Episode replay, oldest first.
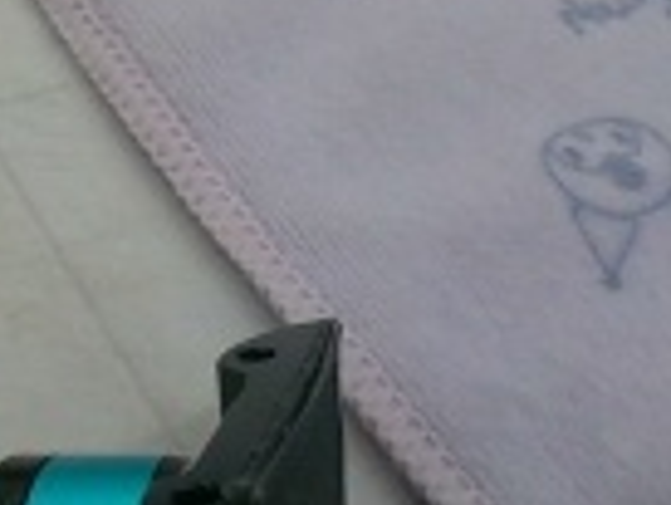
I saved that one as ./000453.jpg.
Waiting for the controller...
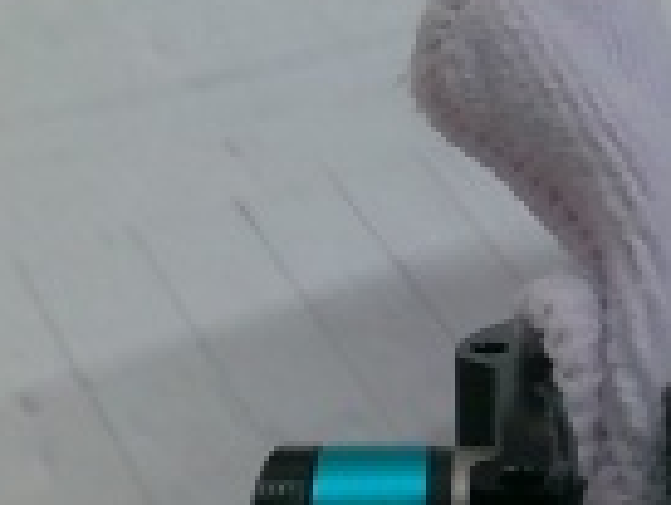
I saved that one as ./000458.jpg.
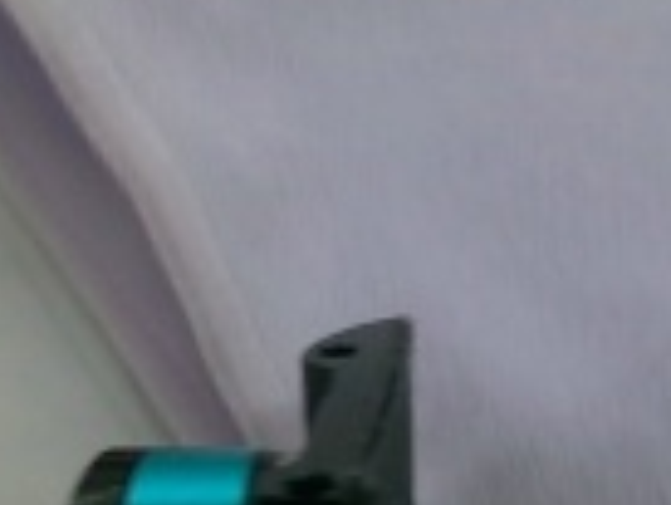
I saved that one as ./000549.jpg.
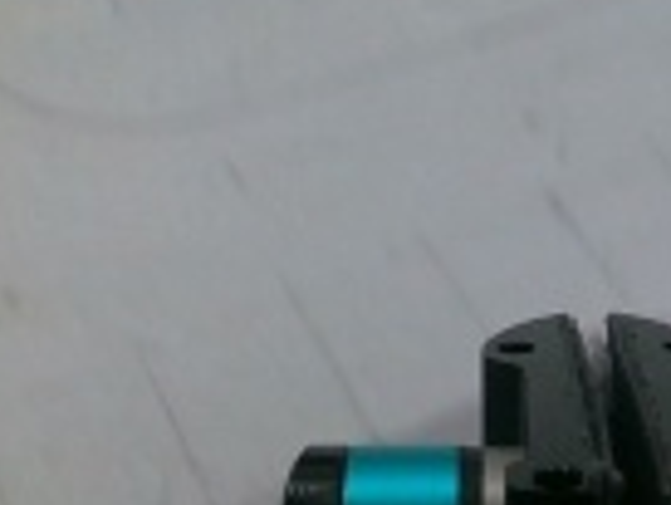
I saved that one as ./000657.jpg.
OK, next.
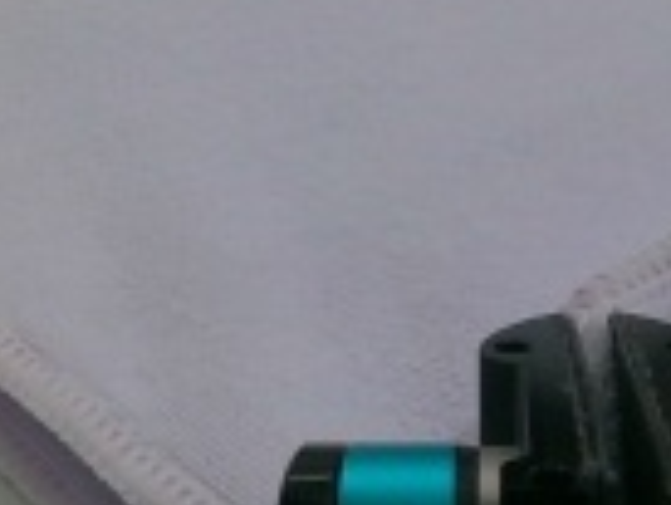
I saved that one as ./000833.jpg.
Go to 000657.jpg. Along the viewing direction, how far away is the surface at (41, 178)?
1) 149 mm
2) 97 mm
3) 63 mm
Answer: 1
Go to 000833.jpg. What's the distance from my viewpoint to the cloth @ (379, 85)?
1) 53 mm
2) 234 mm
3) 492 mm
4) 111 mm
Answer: 2
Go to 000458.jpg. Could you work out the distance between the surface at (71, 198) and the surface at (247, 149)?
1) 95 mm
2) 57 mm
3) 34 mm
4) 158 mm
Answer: 3
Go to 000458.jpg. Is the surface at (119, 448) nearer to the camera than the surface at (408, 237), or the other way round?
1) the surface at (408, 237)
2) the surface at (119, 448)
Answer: 2
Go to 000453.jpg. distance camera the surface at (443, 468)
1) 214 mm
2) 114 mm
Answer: 2
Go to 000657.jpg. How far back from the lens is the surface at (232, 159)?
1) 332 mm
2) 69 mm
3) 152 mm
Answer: 3
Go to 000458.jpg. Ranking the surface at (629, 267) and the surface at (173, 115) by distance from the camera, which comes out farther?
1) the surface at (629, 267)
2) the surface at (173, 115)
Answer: 2
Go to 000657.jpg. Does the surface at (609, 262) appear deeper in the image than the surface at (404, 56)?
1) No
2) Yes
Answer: 1
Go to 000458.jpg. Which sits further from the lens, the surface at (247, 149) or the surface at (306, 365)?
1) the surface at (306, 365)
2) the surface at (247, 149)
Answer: 2
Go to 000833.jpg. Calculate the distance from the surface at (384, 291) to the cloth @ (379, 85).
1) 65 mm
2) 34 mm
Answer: 1
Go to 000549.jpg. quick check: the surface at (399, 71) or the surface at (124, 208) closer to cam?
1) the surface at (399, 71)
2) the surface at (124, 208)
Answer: 2
